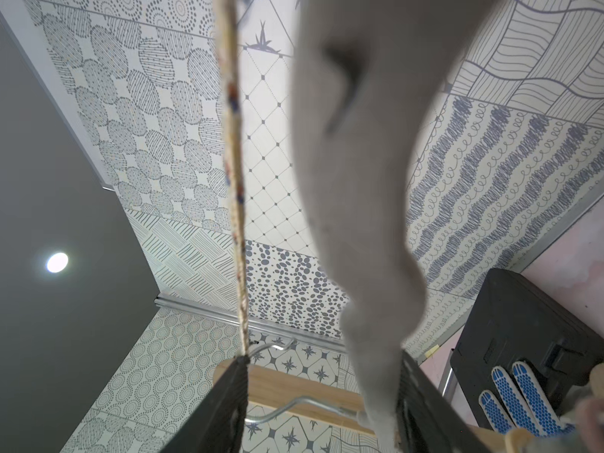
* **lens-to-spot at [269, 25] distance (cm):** 35.4
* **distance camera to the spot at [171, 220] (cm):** 68.9
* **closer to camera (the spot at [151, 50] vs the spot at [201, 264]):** spot at [151, 50]
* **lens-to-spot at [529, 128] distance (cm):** 34.8
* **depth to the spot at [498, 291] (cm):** 43.4
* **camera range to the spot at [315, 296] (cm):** 76.8
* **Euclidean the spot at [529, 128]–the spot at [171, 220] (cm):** 76.4
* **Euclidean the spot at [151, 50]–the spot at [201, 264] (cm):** 52.9
